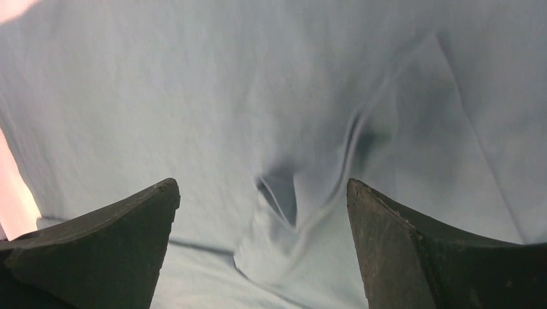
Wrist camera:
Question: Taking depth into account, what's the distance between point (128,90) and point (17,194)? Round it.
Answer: 40 centimeters

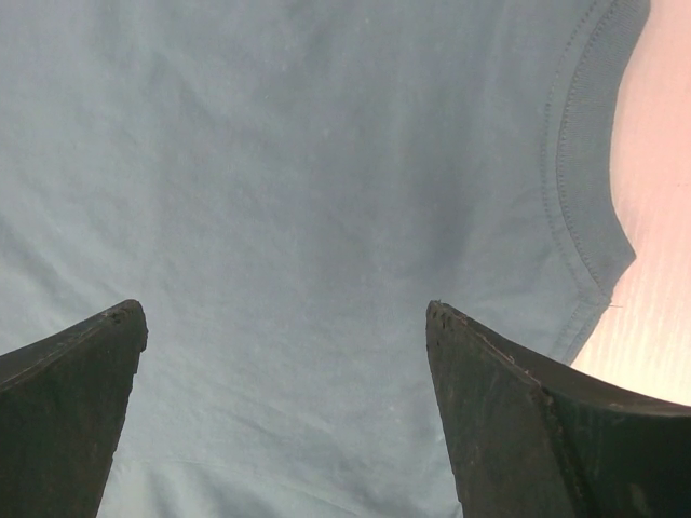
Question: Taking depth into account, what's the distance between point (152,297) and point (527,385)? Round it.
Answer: 23 centimeters

